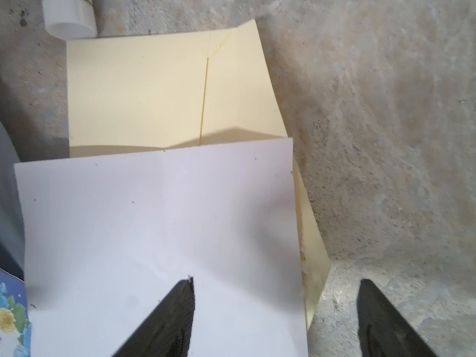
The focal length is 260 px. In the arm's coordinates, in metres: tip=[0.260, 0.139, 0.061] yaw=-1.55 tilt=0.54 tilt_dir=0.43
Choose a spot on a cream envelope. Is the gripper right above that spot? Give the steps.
Cream envelope: at (171, 90)
Spot straight below the gripper: (284, 253)
Gap right in the picture ≈ -0.068 m
Gap up in the picture ≈ 0.084 m
Picture right, in the arm's axes = (cos(yaw), sin(yaw)) = (cos(-1.55), sin(-1.55)) = (0.021, -1.000)
Picture up, in the arm's axes = (-sin(yaw), cos(yaw)) = (1.000, 0.021)
Move = gap right × picture right + gap up × picture up = -0.068 × (0.021, -1.000) + 0.084 × (1.000, 0.021) = (0.083, 0.070) m
Target = tip + move = (0.260, 0.139) + (0.083, 0.070) = (0.343, 0.209) m
Distance to move = √(0.083² + 0.070²) = 0.109 m
Lined up (within 0.02 m)? 0.109 ≥ 0.02, so no
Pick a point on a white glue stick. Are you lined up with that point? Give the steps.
White glue stick: at (68, 13)
Spot straight below the gripper: (284, 253)
Gap right in the picture ≈ -0.121 m
Gap up in the picture ≈ 0.125 m
Picture right, in the arm's axes = (cos(yaw), sin(yaw)) = (cos(-1.55), sin(-1.55)) = (0.021, -1.000)
Picture up, in the arm's axes = (-sin(yaw), cos(yaw)) = (1.000, 0.021)
Move = gap right × picture right + gap up × picture up = -0.121 × (0.021, -1.000) + 0.125 × (1.000, 0.021) = (0.122, 0.124) m
Target = tip + move = (0.260, 0.139) + (0.122, 0.124) = (0.382, 0.263) m
Distance to move = √(0.122² + 0.124²) = 0.174 m
Lined up (within 0.02 m)? 0.174 ≥ 0.02, so no
